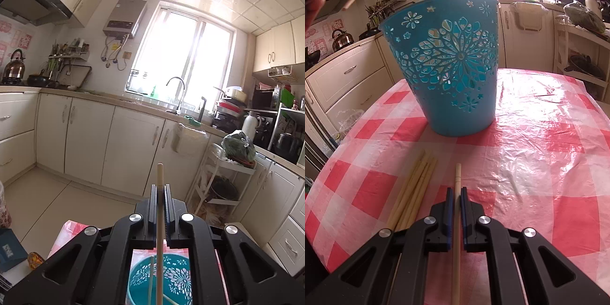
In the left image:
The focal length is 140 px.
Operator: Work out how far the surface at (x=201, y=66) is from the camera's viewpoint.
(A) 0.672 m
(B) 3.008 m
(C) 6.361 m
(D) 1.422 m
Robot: (D)
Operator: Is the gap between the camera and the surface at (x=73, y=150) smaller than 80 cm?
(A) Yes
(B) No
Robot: (B)
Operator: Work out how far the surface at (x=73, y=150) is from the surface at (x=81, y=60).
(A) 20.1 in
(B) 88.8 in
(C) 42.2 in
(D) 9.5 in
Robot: (C)
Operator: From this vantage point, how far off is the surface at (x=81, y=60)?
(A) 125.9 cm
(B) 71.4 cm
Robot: (A)
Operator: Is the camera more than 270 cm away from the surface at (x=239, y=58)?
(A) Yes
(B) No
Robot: (B)
